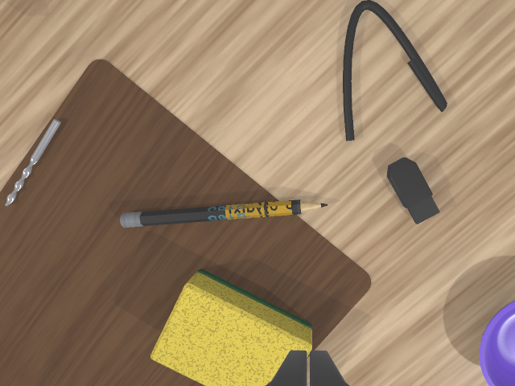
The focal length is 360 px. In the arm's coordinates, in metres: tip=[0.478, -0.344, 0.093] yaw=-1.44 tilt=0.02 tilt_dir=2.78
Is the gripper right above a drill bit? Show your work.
Drill bit: at (34, 159)
Going straight down, the gripper lands at: (310, 251)
Gap right in the image ≈ -0.182 m
Gap up in the image ≈ 0.060 m
Image right, in the arm's axes = (cos(yaw), sin(yaw)) = (cos(-1.44), sin(-1.44)) = (0.130, -0.991)
Image up, in the arm's axes = (-sin(yaw), cos(yaw)) = (0.991, 0.130)
Move = gap right × image right + gap up × image up = -0.182 × (0.130, -0.991) + 0.060 × (0.991, 0.130) = (0.036, 0.188) m
Target = tip + move = (0.478, -0.344) + (0.036, 0.188) = (0.514, -0.156) m
Distance to move = √(0.036² + 0.188²) = 0.191 m
Lined up (within 0.02 m)? 0.191 ≥ 0.02, so no
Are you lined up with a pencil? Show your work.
Pencil: at (217, 213)
Going straight down, the gripper lands at: (310, 251)
Gap right in the image ≈ -0.060 m
Gap up in the image ≈ 0.027 m
Image right, in the arm's axes = (cos(yaw), sin(yaw)) = (cos(-1.44), sin(-1.44)) = (0.130, -0.991)
Image up, in the arm's axes = (-sin(yaw), cos(yaw)) = (0.991, 0.130)
Move = gap right × image right + gap up × image up = -0.060 × (0.130, -0.991) + 0.027 × (0.991, 0.130) = (0.019, 0.063) m
Target = tip + move = (0.478, -0.344) + (0.019, 0.063) = (0.497, -0.281) m
Distance to move = √(0.019² + 0.063²) = 0.066 m
Lined up (within 0.02 m)? 0.066 ≥ 0.02, so no
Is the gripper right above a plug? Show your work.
Plug: at (412, 189)
Going straight down, the gripper lands at: (310, 251)
Gap right in the image ≈ 0.063 m
Gap up in the image ≈ 0.043 m
Image right, in the arm's axes = (cos(yaw), sin(yaw)) = (cos(-1.44), sin(-1.44)) = (0.130, -0.991)
Image up, in the arm's axes = (-sin(yaw), cos(yaw)) = (0.991, 0.130)
Move = gap right × image right + gap up × image up = 0.063 × (0.130, -0.991) + 0.043 × (0.991, 0.130) = (0.051, -0.057) m
Target = tip + move = (0.478, -0.344) + (0.051, -0.057) = (0.529, -0.401) m
Distance to move = √(0.051² + (-0.057)²) = 0.076 m
Lined up (within 0.02 m)? 0.076 ≥ 0.02, so no
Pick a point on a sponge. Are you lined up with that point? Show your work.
Sponge: at (228, 334)
Going straight down, the gripper lands at: (310, 251)
Gap right in the image ≈ -0.050 m
Gap up in the image ≈ -0.046 m
Image right, in the arm's axes = (cos(yaw), sin(yaw)) = (cos(-1.44), sin(-1.44)) = (0.130, -0.991)
Image up, in the arm's axes = (-sin(yaw), cos(yaw)) = (0.991, 0.130)
Move = gap right × image right + gap up × image up = -0.050 × (0.130, -0.991) + (-0.046) × (0.991, 0.130) = (-0.052, 0.044) m
Target = tip + move = (0.478, -0.344) + (-0.052, 0.044) = (0.426, -0.300) m
Distance to move = √((-0.052)² + 0.044²) = 0.068 m
Lined up (within 0.02 m)? 0.068 ≥ 0.02, so no
